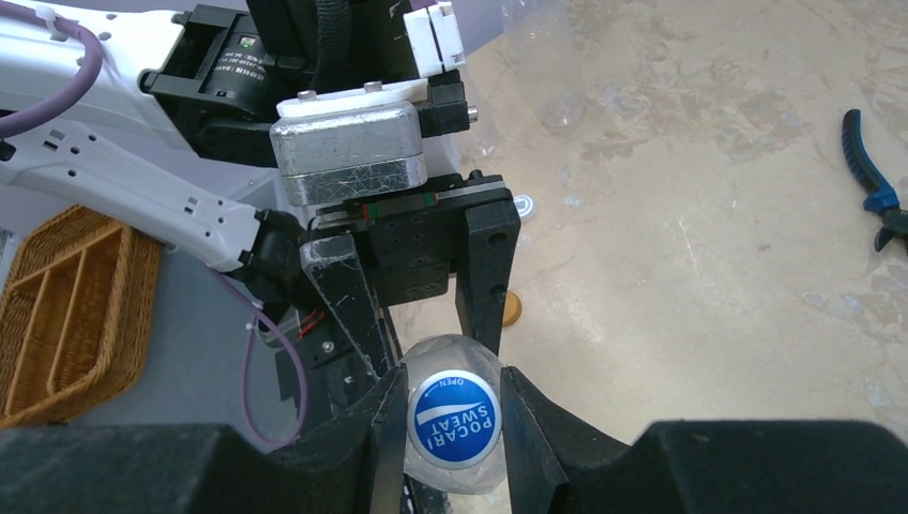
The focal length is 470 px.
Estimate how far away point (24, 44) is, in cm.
25.0
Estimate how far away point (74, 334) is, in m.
0.70
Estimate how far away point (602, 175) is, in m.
0.53
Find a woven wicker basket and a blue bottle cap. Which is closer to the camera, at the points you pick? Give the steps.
Woven wicker basket: pixel (77, 300), depth ≈ 72.5 cm
Blue bottle cap: pixel (455, 409), depth ≈ 12.9 cm
Comparison: 12.9 < 72.5
Answer: blue bottle cap
